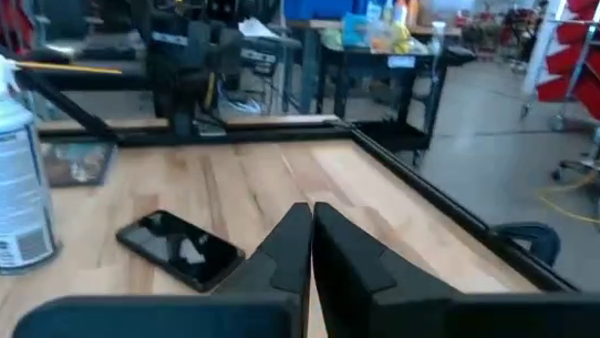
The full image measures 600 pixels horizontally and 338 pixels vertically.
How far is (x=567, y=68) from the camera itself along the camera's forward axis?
11.549 ft

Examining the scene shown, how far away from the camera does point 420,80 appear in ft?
10.221

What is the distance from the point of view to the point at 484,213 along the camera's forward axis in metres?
2.149

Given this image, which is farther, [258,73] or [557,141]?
[557,141]

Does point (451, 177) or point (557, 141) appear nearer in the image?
point (451, 177)

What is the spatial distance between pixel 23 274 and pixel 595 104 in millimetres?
4249

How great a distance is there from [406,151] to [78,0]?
3534 millimetres

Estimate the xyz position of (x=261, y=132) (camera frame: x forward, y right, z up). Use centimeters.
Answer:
(76.4, -8.3, 7.9)

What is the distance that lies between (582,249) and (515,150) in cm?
141.1

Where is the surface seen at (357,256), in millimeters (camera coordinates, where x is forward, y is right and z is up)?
(71, 11, -17)

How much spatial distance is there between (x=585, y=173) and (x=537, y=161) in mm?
344

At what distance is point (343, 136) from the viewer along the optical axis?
819 millimetres

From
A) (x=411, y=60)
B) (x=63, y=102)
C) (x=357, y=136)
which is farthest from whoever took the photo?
(x=411, y=60)

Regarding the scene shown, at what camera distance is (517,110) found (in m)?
4.330

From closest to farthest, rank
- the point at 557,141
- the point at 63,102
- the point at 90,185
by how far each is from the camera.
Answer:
the point at 90,185
the point at 63,102
the point at 557,141

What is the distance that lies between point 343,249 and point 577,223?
8.582ft

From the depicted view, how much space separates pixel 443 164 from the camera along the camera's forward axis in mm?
2735

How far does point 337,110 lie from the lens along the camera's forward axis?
243.0 centimetres

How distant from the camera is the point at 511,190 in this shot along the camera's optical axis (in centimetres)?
245.4

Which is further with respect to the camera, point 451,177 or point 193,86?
point 451,177

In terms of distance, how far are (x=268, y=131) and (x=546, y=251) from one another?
520mm

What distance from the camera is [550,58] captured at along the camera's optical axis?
3612 mm

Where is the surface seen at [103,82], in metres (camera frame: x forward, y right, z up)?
(0.867, -0.498, 0.219)
